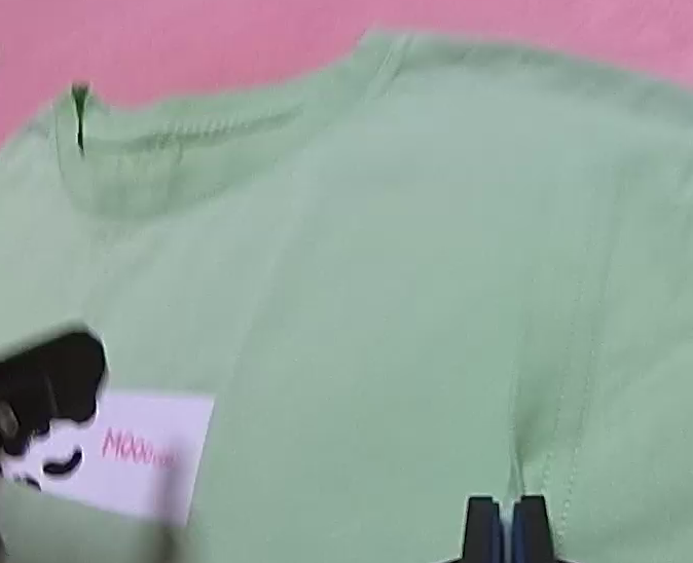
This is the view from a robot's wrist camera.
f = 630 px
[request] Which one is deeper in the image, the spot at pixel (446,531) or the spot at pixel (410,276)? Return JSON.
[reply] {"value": "spot at pixel (410,276)"}
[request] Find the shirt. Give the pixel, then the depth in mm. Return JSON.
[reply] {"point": [500, 257], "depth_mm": 171}
